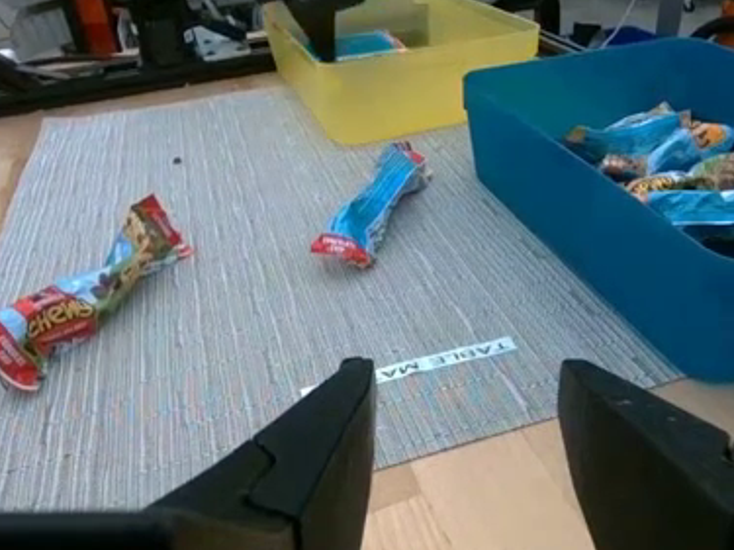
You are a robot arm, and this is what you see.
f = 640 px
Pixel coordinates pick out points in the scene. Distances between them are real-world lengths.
A straight line from the spot at pixel (32, 149) to the spot at pixel (646, 192) would be 19.5 inches long.
distance from the spot at pixel (697, 302) to the spot at pixel (535, 233) is roughly 5.2 inches
The range from the camera to the spot at pixel (586, 314) is 11.9 inches.
The segment joining the spot at pixel (433, 94) and the spot at pixel (586, 314) has a length of 10.1 inches.
The camera is separated from the spot at pixel (188, 351) by 12.3 inches.
The distance between the camera and the spot at pixel (697, 302) comes out to 9.5 inches.
Relative to the camera, the spot at pixel (433, 94) sits at a depth of 19.6 inches.
Looking through the camera, the spot at pixel (535, 233) is about 14.4 inches away.
